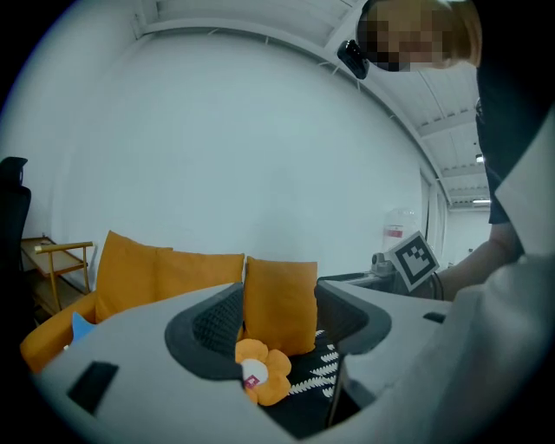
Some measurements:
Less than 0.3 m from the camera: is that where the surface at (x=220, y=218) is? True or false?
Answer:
false
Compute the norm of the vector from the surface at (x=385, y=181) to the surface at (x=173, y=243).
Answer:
1.661 m
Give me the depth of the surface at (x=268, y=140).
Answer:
0.680 m
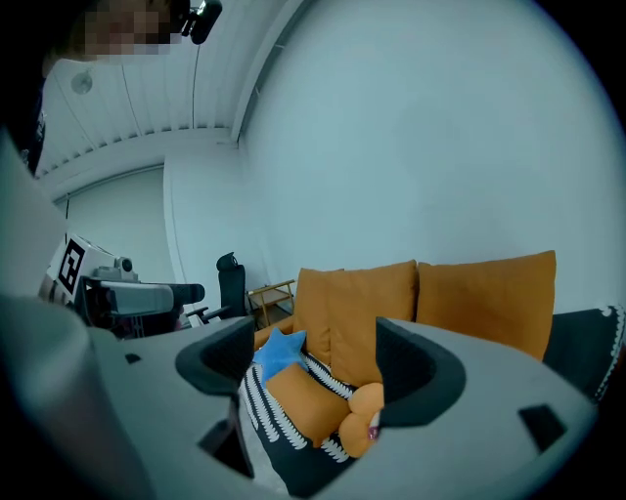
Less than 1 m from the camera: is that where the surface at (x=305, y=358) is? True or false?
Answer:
true
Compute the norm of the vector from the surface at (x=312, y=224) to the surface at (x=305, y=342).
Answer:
0.694 m
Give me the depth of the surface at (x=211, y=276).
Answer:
1.411 m
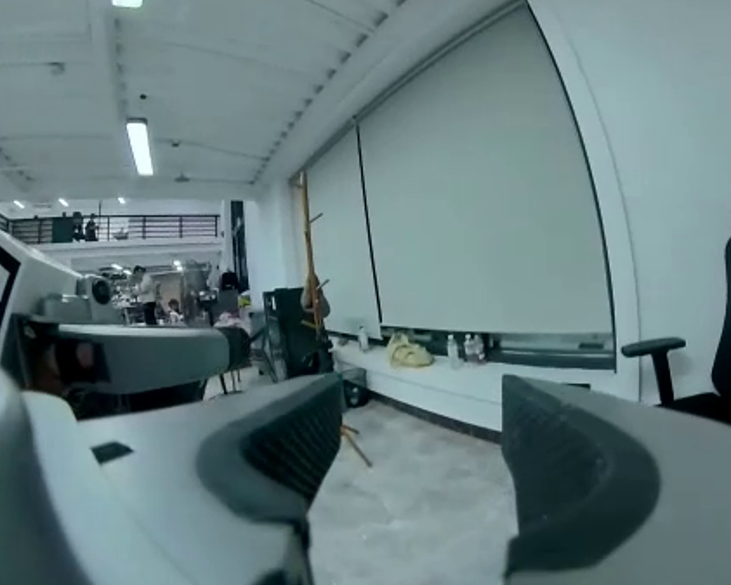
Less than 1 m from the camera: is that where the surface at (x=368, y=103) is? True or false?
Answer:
false
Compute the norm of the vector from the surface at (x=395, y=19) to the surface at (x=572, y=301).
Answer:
2.140 m
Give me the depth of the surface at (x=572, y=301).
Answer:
1.001 m
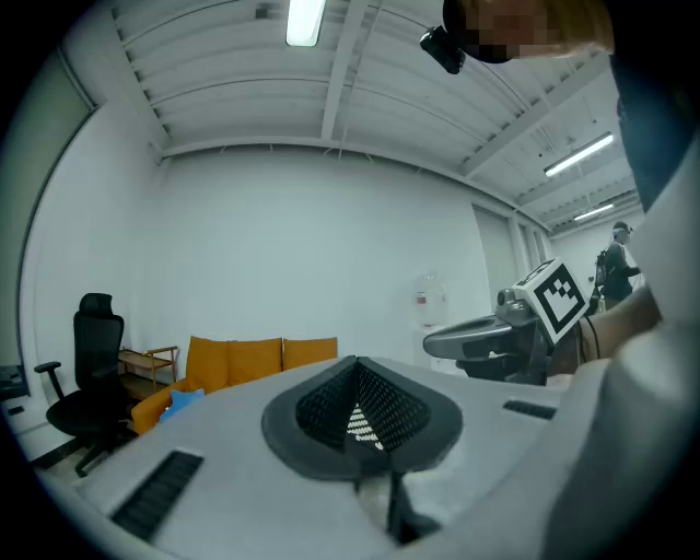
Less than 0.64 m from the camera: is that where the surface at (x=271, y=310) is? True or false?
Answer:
false
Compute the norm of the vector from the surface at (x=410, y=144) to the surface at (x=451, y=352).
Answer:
2.210 m
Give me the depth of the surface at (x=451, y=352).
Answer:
0.153 m
